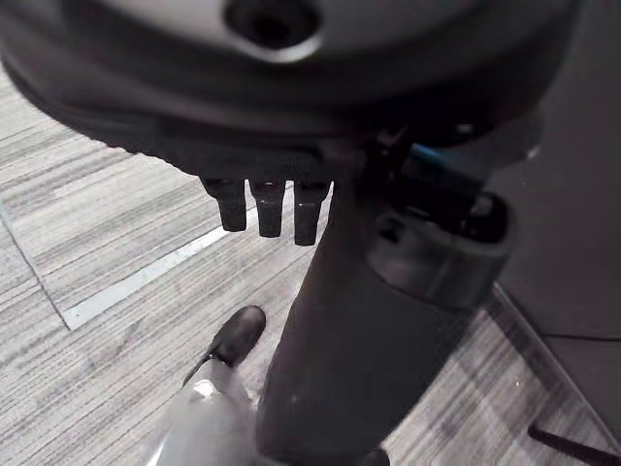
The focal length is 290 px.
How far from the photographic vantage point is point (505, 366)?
0.707 metres

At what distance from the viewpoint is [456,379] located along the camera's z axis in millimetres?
669

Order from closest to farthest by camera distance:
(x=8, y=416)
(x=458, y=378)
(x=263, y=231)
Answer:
(x=263, y=231)
(x=8, y=416)
(x=458, y=378)

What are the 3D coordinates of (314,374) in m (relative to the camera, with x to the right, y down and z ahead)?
(0.002, 0.041, 0.092)

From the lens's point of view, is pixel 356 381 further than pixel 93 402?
No

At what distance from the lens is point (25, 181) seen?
563 millimetres

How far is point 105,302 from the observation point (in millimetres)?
543

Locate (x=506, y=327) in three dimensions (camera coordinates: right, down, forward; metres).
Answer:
(0.497, 0.212, 0.733)

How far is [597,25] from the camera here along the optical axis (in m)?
0.209

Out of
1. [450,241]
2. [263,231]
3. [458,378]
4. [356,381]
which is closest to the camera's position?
[450,241]

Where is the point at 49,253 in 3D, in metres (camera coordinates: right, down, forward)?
(-0.485, 0.019, 0.541)

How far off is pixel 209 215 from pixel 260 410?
0.542 metres

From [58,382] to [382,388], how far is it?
2.104ft

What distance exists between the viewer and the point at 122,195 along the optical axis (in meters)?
0.596

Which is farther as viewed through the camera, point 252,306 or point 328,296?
point 252,306

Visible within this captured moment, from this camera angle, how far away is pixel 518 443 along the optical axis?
0.671 m

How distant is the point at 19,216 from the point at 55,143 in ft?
0.540

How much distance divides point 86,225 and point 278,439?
62.4 centimetres

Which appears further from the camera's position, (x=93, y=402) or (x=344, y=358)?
(x=93, y=402)

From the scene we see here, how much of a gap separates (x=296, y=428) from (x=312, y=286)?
63 mm

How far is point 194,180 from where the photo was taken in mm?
637

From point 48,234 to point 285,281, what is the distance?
460 mm

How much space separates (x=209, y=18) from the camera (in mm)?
40
